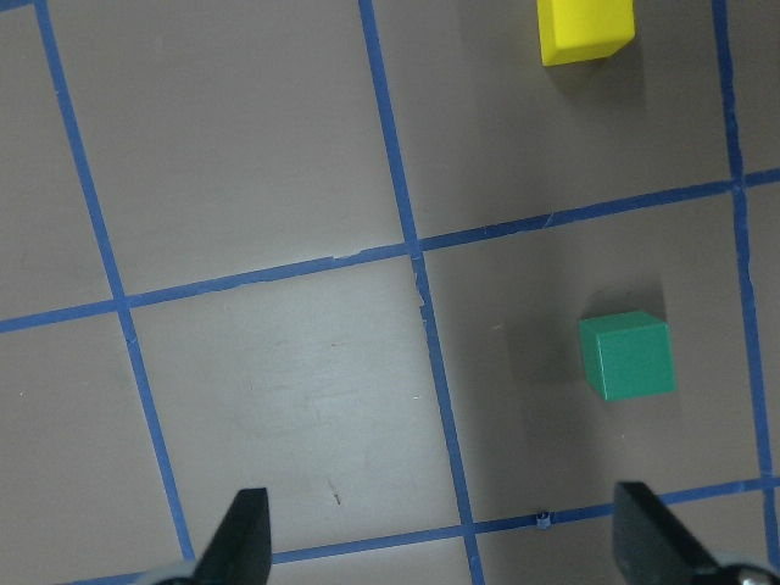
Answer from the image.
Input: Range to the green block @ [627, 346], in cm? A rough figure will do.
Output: 39 centimetres
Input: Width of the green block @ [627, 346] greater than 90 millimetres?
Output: No
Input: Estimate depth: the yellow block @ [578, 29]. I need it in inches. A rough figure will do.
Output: 14 inches
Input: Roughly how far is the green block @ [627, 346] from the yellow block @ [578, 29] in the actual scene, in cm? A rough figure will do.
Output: 21 centimetres
